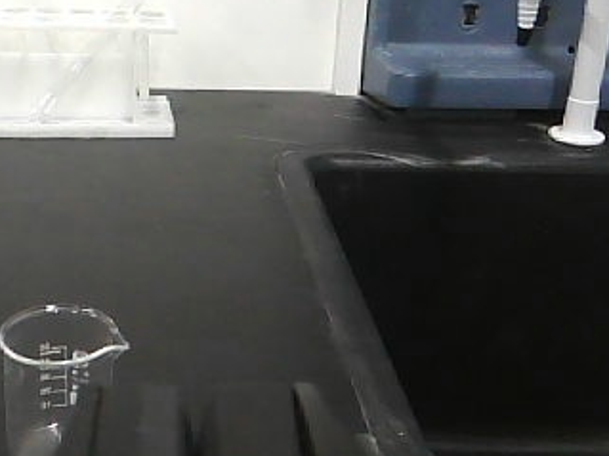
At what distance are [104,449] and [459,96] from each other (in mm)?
788

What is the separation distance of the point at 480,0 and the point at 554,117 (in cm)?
13.3

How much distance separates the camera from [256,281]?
0.547 metres

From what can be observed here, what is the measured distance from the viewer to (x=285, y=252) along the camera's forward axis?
58.8cm

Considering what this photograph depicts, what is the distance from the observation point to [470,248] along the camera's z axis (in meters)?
0.807

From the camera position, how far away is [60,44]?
0.754m

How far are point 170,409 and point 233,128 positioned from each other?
70.5 cm

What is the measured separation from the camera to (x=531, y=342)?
85.0cm

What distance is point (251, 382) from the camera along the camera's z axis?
0.450m

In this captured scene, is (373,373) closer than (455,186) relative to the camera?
Yes

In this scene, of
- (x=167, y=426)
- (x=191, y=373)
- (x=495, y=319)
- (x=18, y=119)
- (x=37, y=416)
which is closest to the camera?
(x=167, y=426)

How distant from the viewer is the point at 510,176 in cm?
79.0

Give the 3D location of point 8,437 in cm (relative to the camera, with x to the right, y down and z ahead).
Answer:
(-12.2, 8.7, 38.3)

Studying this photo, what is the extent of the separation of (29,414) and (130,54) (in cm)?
45.2

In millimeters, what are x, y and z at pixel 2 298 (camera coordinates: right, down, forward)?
(-164, 39, 501)

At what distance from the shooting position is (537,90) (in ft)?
2.858

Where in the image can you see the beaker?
(56, 386)
